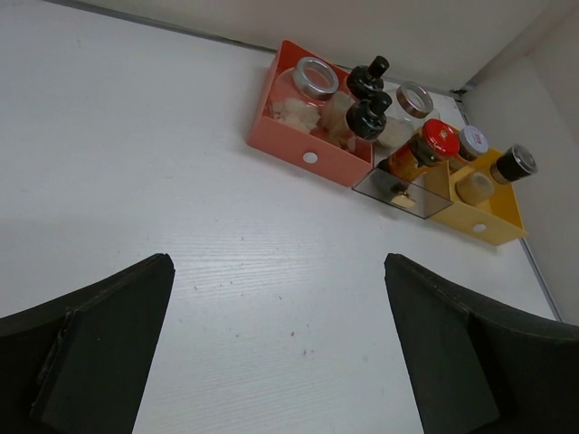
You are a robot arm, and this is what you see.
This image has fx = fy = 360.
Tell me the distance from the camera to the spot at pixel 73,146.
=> Around 41.0 centimeters.
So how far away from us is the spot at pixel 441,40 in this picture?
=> I'd estimate 74.0 centimeters.
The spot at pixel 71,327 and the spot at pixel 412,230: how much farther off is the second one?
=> 52.1 centimeters behind.
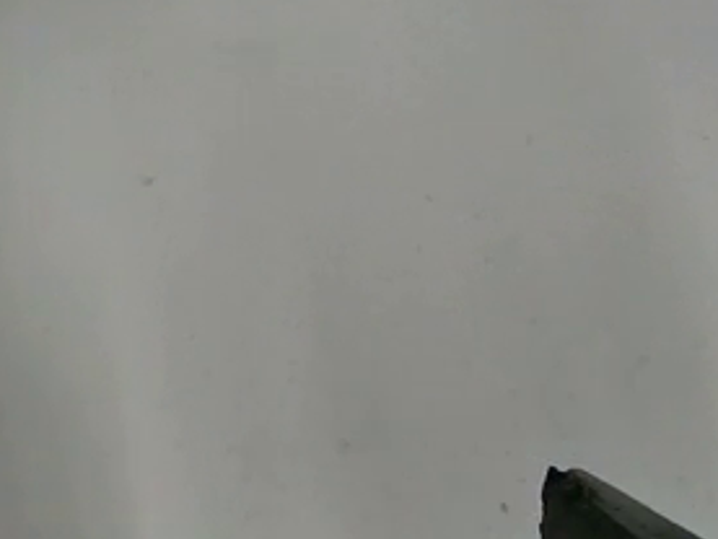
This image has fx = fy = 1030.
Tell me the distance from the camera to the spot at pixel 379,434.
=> Around 33.5 centimeters.
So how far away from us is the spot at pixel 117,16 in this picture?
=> I'd estimate 37.1 centimeters.
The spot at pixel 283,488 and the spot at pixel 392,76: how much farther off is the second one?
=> 5.7 centimeters behind.
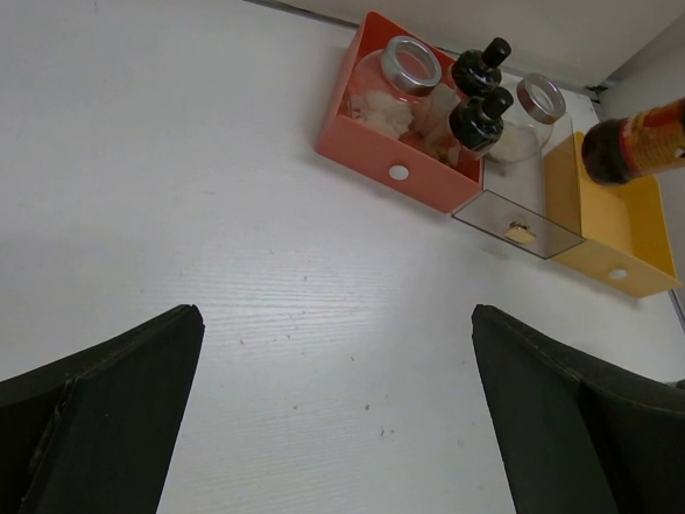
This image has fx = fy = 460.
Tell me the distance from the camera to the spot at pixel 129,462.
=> Around 10.4 centimeters.
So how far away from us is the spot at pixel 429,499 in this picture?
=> I'd estimate 40.9 centimeters.
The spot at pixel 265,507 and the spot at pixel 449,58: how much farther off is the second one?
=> 22.6 centimeters behind.
